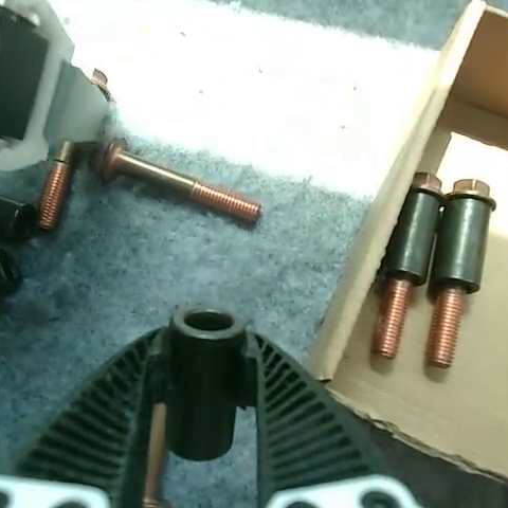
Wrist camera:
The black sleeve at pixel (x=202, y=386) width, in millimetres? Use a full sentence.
A grasp on the black sleeve at pixel (x=202, y=386) requires a jaw opening of about 19 mm.
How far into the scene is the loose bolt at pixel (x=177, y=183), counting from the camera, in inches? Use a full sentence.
In this image, the depth of the loose bolt at pixel (x=177, y=183) is roughly 7.9 in.
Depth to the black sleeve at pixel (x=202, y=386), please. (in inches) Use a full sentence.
The distance between the lens and the black sleeve at pixel (x=202, y=386) is 4.4 in.
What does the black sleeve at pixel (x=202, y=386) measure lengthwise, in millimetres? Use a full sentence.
A ruler laid along the black sleeve at pixel (x=202, y=386) would read about 37 mm.
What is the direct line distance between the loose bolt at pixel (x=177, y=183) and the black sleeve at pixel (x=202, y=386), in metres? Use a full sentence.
Between the loose bolt at pixel (x=177, y=183) and the black sleeve at pixel (x=202, y=386), the distance is 0.108 m.
